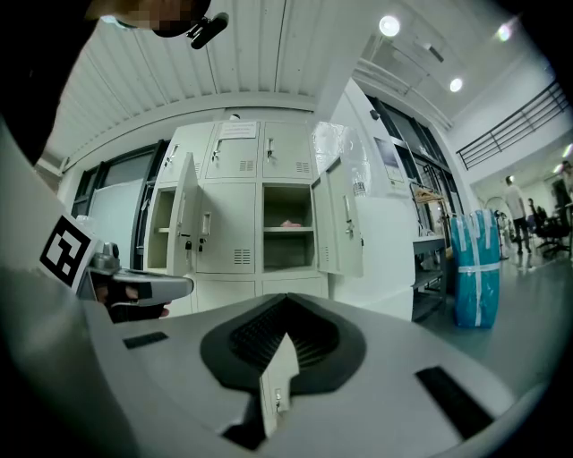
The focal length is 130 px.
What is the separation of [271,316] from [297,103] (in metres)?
1.955

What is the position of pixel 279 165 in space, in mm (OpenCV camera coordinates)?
(-33, -317, 653)

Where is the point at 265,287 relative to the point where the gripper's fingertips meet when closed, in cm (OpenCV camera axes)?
(-7.9, 19.8, 42.3)

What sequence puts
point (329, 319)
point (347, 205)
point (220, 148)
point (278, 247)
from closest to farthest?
1. point (329, 319)
2. point (347, 205)
3. point (220, 148)
4. point (278, 247)

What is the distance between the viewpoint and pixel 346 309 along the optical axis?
0.073 meters

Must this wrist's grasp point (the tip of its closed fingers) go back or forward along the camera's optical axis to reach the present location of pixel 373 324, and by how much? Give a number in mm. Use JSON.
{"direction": "back", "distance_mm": 54}

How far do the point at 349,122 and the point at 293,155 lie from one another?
58.79 inches

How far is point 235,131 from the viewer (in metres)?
0.665

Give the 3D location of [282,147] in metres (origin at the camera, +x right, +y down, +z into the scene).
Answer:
(-0.021, -0.439, 0.678)

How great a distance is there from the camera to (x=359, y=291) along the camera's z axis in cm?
51.0

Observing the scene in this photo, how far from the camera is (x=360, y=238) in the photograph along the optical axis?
0.367 metres

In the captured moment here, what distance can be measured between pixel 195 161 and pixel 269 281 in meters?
0.714

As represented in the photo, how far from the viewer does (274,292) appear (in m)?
0.530

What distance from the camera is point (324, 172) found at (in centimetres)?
52.7

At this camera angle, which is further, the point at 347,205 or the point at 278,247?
the point at 278,247

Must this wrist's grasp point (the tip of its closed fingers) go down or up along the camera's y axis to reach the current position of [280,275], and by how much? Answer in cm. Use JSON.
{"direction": "down", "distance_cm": 14.8}

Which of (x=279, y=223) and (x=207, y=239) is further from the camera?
(x=279, y=223)

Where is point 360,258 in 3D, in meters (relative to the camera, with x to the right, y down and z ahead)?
(0.214, 0.090, 0.358)

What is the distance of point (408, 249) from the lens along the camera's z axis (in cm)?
58.1

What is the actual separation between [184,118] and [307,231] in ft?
6.456

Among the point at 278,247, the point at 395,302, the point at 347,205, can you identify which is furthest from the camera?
the point at 278,247

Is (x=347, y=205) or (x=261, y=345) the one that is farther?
(x=347, y=205)

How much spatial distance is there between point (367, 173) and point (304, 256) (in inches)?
28.51

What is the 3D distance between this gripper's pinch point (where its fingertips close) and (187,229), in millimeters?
486

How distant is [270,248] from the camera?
959 millimetres

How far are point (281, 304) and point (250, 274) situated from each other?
478mm

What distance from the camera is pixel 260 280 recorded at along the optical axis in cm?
53.3
